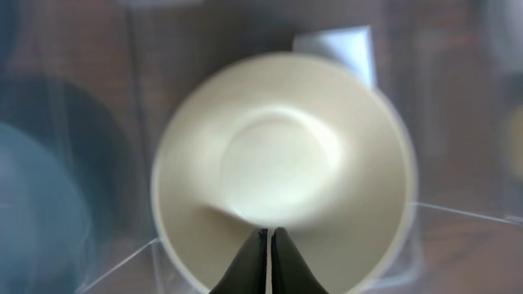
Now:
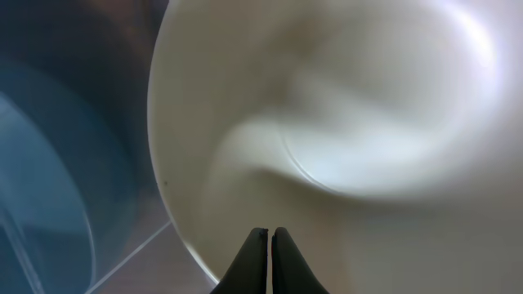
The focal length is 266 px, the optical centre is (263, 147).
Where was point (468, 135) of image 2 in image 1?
[329, 186]
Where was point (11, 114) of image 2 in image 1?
[8, 171]
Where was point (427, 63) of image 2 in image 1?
[303, 146]
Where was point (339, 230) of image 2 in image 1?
hidden
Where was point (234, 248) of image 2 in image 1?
[190, 256]
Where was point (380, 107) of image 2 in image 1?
[280, 170]
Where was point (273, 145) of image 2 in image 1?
[216, 193]
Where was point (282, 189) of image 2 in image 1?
[222, 222]
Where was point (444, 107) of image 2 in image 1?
[315, 170]
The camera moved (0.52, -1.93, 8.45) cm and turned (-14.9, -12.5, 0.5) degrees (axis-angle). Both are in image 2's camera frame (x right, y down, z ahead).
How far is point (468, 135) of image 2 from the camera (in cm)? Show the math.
Match in image 1: (329, 186)
Lens distortion: small
With the camera's turn undone = (329, 186) rotated by (14.9, 12.5, -0.5) degrees = (395, 116)
Parallax in x = 395 − 468 = -73 px
Pixels from centre = 395 − 263 = 132 px
Depth = (focal length × move right − pixels from centre × move ahead) ÷ parallax = (266 × 0.52 − 132 × 8.45) ÷ (-73) = (138.32 − 1115.4) ÷ (-73) = -977.08 ÷ (-73) = 13.4 cm
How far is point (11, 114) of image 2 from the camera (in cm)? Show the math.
Match in image 1: (8, 171)
Lens distortion: small
With the camera's turn undone = (8, 171) rotated by (14.9, 12.5, -0.5) degrees = (100, 104)
Parallax in x = 100 − 11 = 89 px
Pixels from centre = 100 − 263 = -163 px
Depth = (focal length × move right − pixels from centre × move ahead) ÷ parallax = (266 × 0.52 − (-163) × 8.45) ÷ 89 = (138.32 − (-1377.35)) ÷ 89 = 1515.67 ÷ 89 = 17.0 cm
